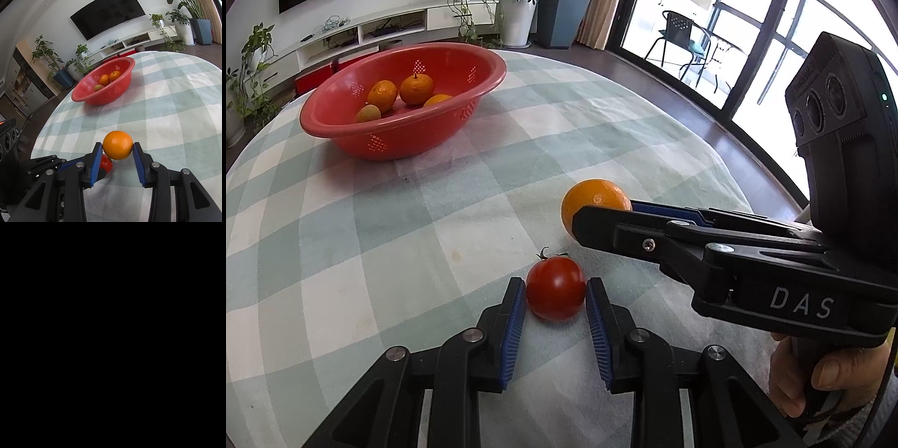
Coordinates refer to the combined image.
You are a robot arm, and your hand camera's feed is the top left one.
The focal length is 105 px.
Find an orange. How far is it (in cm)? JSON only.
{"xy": [117, 145], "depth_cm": 11.3}
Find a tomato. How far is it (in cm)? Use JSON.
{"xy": [106, 165], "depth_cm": 13.4}
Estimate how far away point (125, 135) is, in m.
0.121
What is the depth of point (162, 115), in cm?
16.2
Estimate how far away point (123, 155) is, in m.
0.116
